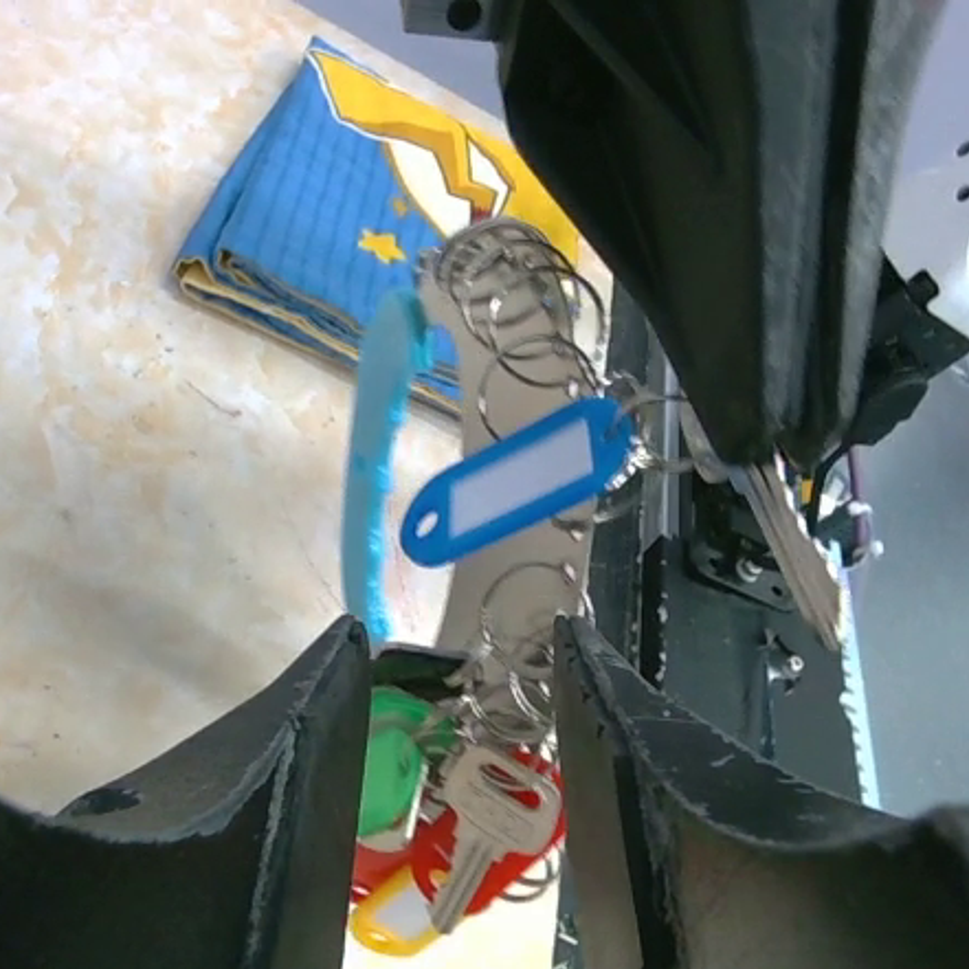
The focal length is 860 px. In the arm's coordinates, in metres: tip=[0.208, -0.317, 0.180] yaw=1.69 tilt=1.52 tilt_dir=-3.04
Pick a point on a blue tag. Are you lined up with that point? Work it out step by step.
Blue tag: pixel (561, 460)
Going straight down, the gripper lands at: (449, 654)
Offset right in the image ~ 0.005 m
Offset up in the image ~ 0.019 m
Image right, in the arm's axes = (cos(yaw), sin(yaw)) = (cos(1.69), sin(1.69)) = (-0.119, 0.993)
Image up, in the arm's axes = (-sin(yaw), cos(yaw)) = (-0.993, -0.119)
Move = offset right * image right + offset up * image up = 0.005 * (-0.119, 0.993) + 0.019 * (-0.993, -0.119) = (-0.019, 0.003) m
New position = tip + move = (0.208, -0.317) + (-0.019, 0.003) = (0.189, -0.314) m
Distance to move = sqrt((-0.019)**2 + 0.003**2) = 0.019 m
Lined up (within 0.02 m)? 0.019 < 0.02, so yes
